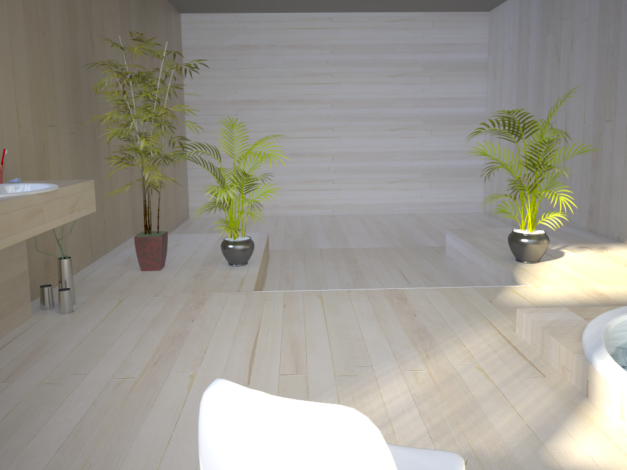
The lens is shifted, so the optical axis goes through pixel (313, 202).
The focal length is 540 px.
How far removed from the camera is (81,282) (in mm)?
3773

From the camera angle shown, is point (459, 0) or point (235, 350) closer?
point (235, 350)

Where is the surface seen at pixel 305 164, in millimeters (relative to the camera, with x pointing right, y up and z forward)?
(-126, 583, 8276)

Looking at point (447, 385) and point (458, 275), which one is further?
point (458, 275)

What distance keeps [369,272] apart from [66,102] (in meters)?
2.86

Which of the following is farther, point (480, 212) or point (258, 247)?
point (480, 212)

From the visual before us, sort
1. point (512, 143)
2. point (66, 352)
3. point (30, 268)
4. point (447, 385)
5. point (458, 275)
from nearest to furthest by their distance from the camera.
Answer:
point (447, 385)
point (66, 352)
point (30, 268)
point (458, 275)
point (512, 143)

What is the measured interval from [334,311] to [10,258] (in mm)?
1761

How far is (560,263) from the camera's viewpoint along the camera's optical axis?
413 centimetres

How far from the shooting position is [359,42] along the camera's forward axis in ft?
26.5

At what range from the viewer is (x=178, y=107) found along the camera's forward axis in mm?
7668

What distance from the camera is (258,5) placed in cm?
751

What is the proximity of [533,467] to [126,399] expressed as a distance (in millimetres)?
1470

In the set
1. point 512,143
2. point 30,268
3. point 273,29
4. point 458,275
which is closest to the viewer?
point 30,268

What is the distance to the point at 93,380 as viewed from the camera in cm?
227

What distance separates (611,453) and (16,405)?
211 centimetres

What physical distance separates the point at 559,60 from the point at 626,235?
2.19 meters

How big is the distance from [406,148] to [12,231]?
22.2 feet

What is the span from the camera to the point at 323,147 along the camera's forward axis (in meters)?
8.25

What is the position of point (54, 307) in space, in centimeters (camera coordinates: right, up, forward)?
(-155, -63, 323)

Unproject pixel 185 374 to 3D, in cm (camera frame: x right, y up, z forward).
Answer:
(-55, -73, 232)

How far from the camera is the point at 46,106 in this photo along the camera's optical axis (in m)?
3.58

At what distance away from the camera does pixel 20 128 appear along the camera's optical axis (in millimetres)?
3245
